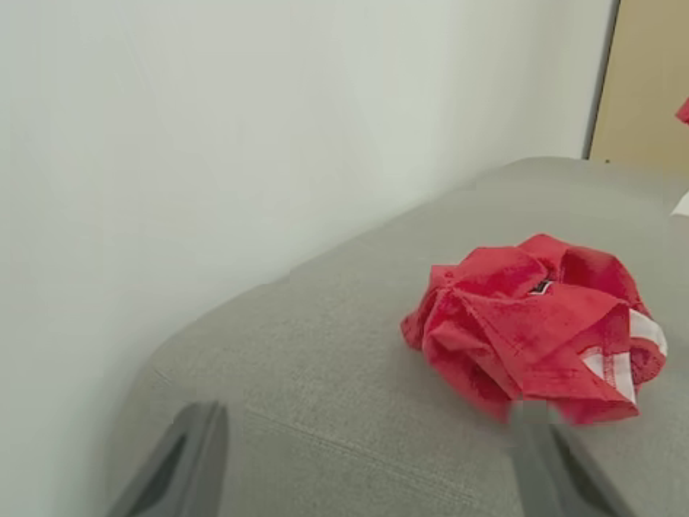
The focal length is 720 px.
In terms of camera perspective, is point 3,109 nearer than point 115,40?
Yes

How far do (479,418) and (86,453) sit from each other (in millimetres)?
360

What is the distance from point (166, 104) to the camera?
0.61 meters

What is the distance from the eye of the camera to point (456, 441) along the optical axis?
46.4cm

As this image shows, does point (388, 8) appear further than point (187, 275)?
Yes

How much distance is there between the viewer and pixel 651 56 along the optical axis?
1.61 m

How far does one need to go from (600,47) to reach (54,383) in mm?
1486

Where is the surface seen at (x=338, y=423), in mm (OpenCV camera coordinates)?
(-4, 116, 491)

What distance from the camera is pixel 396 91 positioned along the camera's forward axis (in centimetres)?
93.4

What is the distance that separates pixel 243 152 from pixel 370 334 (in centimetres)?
24.5

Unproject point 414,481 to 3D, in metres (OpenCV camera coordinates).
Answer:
(0.046, 0.146, 0.454)

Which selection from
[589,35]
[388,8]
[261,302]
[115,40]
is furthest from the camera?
[589,35]

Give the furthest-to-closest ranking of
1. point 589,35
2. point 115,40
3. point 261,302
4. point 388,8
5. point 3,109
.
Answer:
point 589,35 > point 388,8 > point 261,302 > point 115,40 > point 3,109

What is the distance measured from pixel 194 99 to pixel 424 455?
0.37 meters

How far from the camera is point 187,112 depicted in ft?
2.07

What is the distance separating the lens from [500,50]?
1187 mm

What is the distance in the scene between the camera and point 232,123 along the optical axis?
2.239ft

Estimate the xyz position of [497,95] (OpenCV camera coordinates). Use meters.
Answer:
(0.263, -0.277, 1.230)

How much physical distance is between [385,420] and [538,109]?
108.5 centimetres

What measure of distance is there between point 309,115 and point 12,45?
0.35m

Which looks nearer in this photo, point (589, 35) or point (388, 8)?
point (388, 8)

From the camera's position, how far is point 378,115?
903 millimetres

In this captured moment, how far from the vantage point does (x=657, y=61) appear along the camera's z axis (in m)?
1.61
